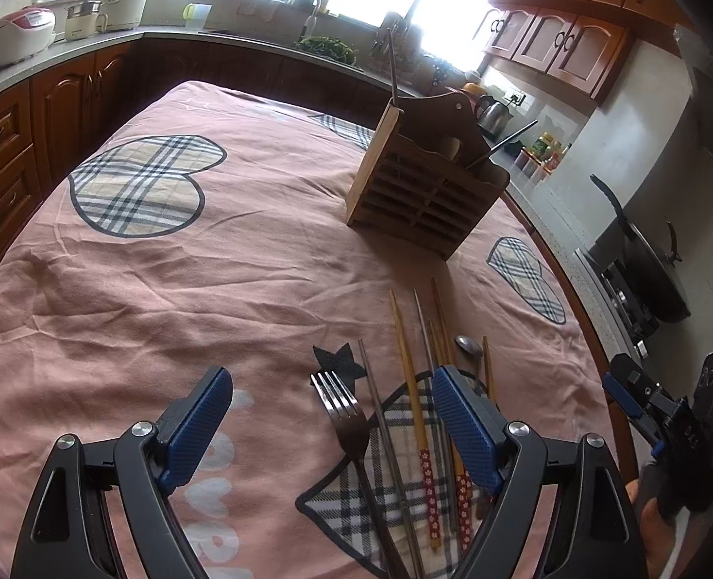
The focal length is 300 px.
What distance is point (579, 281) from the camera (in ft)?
1.65

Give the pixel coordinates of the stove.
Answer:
(620, 299)

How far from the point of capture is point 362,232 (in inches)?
12.77

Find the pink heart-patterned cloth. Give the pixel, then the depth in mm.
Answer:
(174, 271), 190 mm

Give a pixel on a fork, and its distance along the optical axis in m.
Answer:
(344, 416), 0.175 m

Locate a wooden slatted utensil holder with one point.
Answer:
(422, 203)

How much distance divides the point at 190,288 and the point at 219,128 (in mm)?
295

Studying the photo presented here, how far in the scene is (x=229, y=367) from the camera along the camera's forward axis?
16.8 cm

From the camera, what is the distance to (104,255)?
0.17m

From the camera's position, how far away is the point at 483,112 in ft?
4.27

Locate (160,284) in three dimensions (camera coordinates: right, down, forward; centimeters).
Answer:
(-13.7, -0.4, 17.8)

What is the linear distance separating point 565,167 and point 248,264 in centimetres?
115.1

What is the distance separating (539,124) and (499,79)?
0.62 metres

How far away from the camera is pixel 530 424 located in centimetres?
25.2

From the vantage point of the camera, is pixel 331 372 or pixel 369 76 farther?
pixel 369 76

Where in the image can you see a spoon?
(470, 348)

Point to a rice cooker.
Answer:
(14, 38)

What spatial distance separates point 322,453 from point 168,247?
0.612 ft

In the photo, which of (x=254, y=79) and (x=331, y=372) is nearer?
(x=331, y=372)

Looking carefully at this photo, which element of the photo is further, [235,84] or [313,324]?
[235,84]

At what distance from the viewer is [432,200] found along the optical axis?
12.05 inches

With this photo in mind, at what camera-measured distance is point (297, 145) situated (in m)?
0.40

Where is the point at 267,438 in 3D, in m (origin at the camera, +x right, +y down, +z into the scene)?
(-0.050, 0.087, 0.153)
